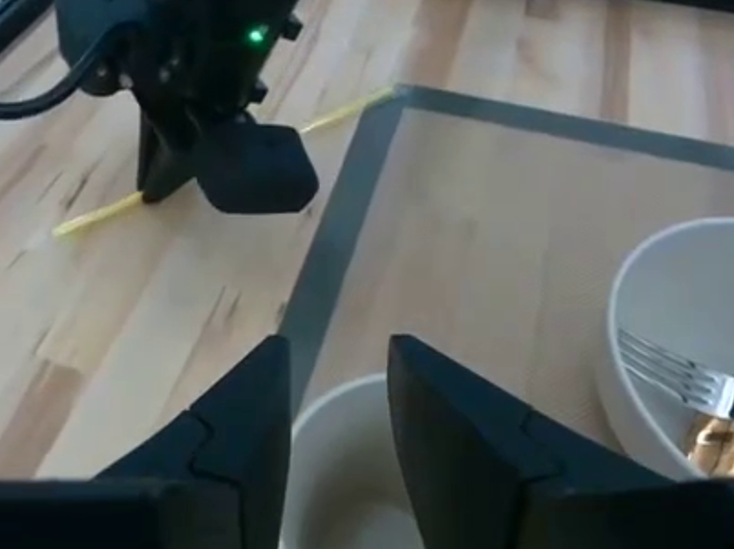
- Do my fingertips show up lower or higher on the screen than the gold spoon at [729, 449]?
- higher
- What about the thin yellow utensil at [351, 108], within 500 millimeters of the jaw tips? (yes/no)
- yes
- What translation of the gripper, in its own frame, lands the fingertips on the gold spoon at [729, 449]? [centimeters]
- right by 19.5 centimeters; down by 12.0 centimeters; forward by 13.2 centimeters
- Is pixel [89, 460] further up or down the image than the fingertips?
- down
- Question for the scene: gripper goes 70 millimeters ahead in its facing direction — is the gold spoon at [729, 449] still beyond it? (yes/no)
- yes
